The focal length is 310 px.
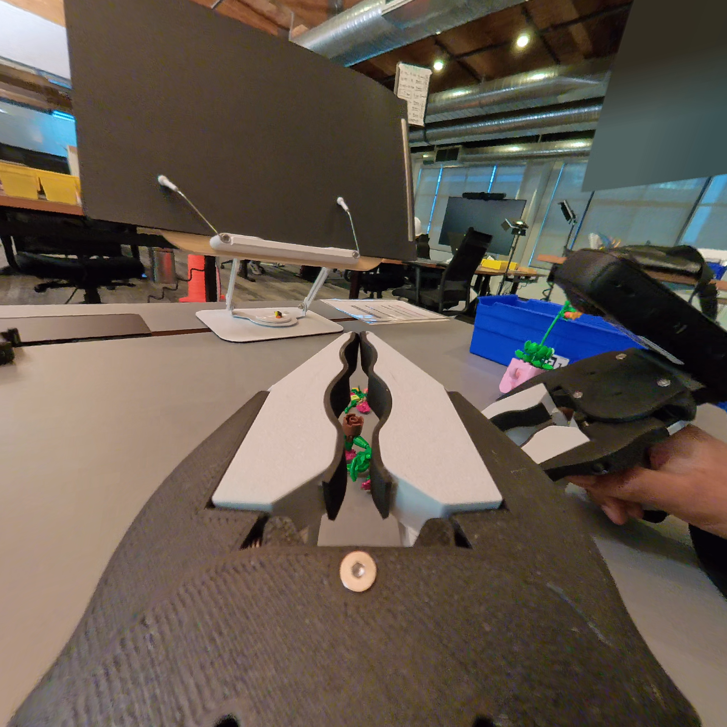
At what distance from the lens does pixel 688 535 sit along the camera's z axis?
0.767 ft

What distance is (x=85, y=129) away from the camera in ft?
1.065

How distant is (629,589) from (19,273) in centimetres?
441.8

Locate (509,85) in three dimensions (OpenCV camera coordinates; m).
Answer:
(1.907, -3.642, 3.994)

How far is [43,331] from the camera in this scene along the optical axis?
38.0 cm

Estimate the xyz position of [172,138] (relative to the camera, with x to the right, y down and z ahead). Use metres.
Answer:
(-0.227, -0.268, 0.363)

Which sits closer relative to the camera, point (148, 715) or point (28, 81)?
point (148, 715)

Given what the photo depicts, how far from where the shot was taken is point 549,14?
122.71 inches

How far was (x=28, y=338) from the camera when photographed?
0.358 meters

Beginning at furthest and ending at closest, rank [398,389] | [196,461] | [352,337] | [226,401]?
1. [226,401]
2. [352,337]
3. [398,389]
4. [196,461]

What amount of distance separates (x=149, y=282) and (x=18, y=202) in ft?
8.856

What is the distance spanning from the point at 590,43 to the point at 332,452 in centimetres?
553.9

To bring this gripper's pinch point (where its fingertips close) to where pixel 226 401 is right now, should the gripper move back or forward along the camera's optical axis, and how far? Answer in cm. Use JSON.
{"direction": "forward", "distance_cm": 15.0}

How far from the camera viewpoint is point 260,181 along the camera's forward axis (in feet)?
1.363

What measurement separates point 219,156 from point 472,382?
0.454 m

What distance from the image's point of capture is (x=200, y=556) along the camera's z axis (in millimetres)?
56

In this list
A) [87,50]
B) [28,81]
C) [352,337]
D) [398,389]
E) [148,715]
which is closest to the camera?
[148,715]

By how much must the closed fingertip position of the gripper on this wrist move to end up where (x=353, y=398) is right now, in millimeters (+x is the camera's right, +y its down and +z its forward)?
(-11, 53, 185)

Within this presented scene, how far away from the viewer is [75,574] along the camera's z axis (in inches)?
5.78

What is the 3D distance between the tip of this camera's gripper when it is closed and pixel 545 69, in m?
5.530

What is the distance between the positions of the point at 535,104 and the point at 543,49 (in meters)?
0.550

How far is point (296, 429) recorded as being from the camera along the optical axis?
0.082 meters

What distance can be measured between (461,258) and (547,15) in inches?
123.13

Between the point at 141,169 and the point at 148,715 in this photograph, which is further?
the point at 141,169

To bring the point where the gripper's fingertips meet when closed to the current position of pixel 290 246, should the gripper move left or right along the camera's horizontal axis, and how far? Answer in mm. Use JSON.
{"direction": "left", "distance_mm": 102}

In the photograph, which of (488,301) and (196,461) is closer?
(196,461)

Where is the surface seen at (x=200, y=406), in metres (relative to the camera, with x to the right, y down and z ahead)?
(-0.155, 0.040, 0.290)
